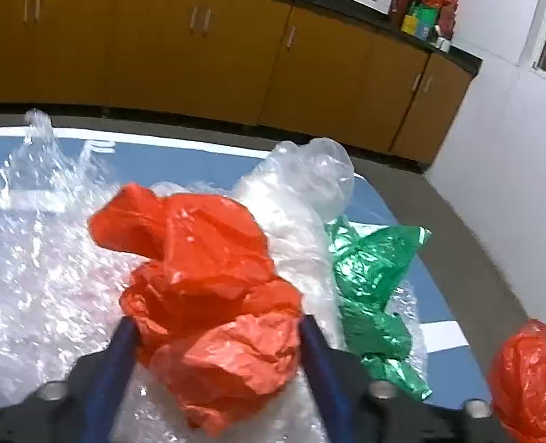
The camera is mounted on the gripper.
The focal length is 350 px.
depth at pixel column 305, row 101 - 62.8 inches.
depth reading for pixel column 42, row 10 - 39.6 inches.
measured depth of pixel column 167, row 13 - 47.0 inches.
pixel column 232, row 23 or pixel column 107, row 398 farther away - Pixel column 232, row 23.
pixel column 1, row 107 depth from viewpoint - 50.1 inches.
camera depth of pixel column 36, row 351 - 3.9 inches.
